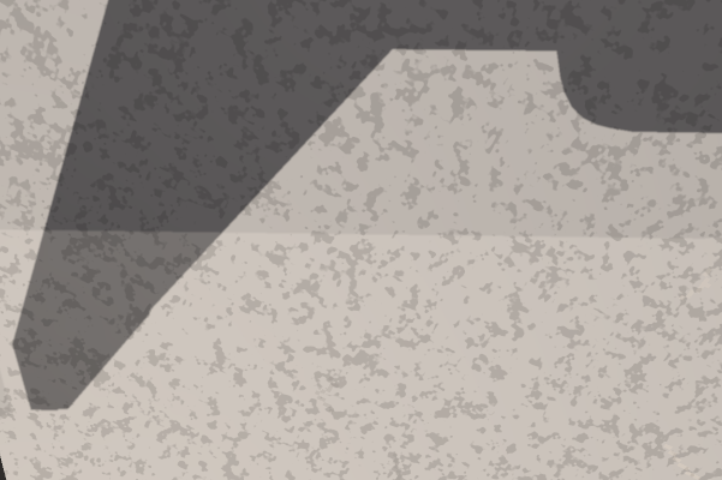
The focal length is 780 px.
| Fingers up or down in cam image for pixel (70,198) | Up. |
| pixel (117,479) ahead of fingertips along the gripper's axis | 7 mm. |
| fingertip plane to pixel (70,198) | 5 mm. |
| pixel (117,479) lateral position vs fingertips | 42 mm left. |
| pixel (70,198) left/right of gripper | Left. |
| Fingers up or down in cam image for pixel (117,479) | Down. |
